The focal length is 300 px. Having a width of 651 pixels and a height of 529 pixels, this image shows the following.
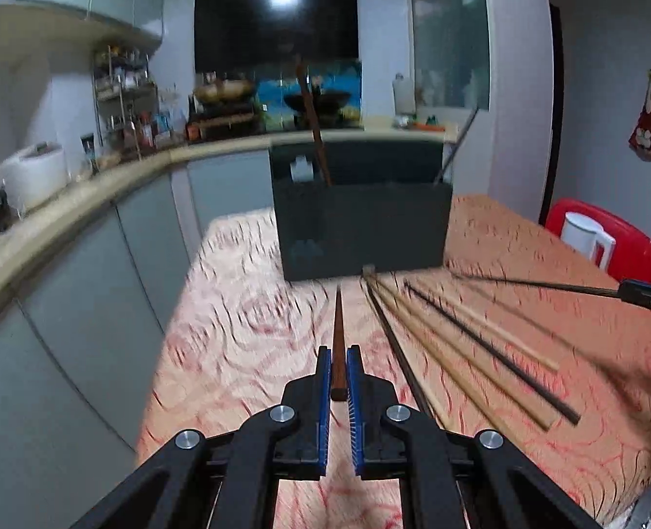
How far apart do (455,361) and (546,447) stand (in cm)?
11.7

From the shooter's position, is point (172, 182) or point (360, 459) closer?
point (360, 459)

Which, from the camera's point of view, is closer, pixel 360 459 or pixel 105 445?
pixel 360 459

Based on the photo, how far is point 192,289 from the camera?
365 millimetres

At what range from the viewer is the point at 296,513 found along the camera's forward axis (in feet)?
0.448

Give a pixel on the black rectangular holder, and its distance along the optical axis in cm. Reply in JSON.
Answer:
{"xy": [364, 223], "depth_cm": 33.5}

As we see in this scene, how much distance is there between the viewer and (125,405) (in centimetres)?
58.5

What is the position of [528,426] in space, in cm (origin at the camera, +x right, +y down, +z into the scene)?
(15.9, 12.4, 16.9)

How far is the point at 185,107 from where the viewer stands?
1.378 meters

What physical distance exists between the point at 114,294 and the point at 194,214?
598 mm

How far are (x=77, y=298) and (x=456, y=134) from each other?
4.662 feet

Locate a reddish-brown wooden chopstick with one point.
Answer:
[338, 335]

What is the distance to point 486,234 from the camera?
1.555 feet

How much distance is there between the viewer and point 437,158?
0.347 m

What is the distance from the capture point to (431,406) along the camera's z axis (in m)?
0.204

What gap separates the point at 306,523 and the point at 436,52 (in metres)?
1.652

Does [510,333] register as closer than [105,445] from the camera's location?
Yes

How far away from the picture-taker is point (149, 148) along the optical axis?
1195 millimetres

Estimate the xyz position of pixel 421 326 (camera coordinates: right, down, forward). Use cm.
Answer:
(9.6, 6.2, 28.5)
